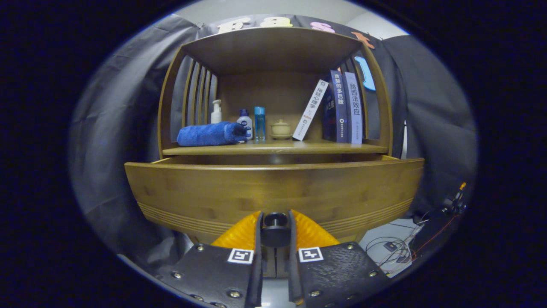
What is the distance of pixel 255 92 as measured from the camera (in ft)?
1.821

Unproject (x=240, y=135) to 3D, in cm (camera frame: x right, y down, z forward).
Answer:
(-10.2, -7.7, 38.2)

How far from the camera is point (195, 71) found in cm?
34.0

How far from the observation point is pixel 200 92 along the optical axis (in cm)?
39.1

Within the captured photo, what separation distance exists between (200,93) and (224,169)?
43.8 centimetres

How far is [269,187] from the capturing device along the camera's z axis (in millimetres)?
149

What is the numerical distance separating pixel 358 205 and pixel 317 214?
0.205 feet

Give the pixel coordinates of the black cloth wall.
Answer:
[431, 106]

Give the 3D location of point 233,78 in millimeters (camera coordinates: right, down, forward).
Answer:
(-204, -442, 533)

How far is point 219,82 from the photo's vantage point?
0.530 metres

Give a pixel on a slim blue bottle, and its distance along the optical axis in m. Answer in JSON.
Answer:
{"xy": [259, 123], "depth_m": 0.510}

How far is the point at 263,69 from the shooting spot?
1.652 feet

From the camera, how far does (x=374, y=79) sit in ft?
0.778

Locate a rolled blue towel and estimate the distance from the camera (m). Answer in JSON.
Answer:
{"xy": [211, 134], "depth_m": 0.298}

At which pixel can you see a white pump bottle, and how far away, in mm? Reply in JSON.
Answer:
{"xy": [216, 111], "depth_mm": 474}

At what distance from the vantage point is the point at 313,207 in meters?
0.156

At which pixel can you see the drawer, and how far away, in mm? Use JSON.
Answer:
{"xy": [273, 188], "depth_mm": 149}

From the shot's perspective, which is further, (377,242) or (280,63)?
(377,242)

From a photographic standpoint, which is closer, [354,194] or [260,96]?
[354,194]

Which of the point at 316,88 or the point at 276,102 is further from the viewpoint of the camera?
the point at 276,102

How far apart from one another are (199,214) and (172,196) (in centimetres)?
4.9

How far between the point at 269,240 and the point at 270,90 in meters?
0.629

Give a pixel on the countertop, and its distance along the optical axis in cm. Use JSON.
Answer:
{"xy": [273, 149], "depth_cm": 25.5}
